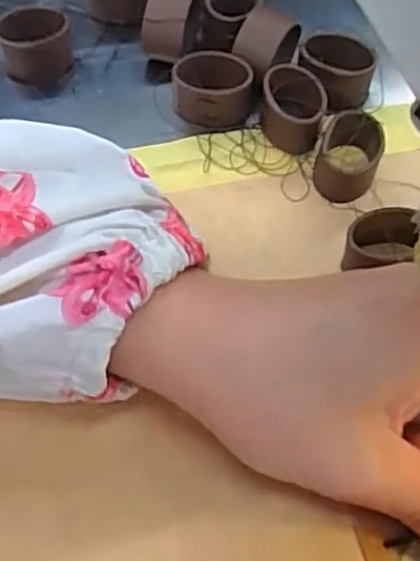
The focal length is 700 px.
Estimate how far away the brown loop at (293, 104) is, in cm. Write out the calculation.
Endpoints: (292, 63), (292, 156)
Actual size ≈ 3.7 cm
Apparent size = 156 - 63 = 93 px
Depth = focal length * actual size / apparent size = 700 * 3.7 / 93 = 27.8 cm
